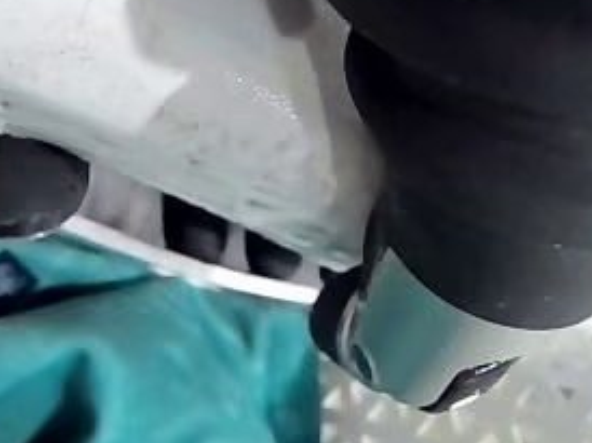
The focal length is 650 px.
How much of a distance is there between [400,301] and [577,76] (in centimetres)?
4.0

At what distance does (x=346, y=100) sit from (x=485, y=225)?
0.020 meters

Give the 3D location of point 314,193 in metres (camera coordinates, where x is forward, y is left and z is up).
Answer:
(0.081, -0.002, 0.003)

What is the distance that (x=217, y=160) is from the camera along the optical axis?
7.6 centimetres

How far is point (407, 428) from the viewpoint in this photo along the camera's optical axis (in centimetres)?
19.8

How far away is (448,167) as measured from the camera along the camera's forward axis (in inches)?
2.53

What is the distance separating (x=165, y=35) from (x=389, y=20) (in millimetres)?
23

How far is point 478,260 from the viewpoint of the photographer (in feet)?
0.234

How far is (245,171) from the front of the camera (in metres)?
0.078

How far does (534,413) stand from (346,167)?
0.127 m

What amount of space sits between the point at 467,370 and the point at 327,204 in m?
0.032

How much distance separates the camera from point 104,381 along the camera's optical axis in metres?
0.141

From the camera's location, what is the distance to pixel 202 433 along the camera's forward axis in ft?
0.537

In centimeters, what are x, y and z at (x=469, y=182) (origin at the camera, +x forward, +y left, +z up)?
(6.5, -1.7, 0.4)

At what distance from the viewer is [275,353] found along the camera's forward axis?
7.47 inches

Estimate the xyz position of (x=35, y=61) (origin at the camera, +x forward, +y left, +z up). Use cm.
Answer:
(6.4, 2.6, 1.6)

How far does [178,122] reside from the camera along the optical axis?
71 mm
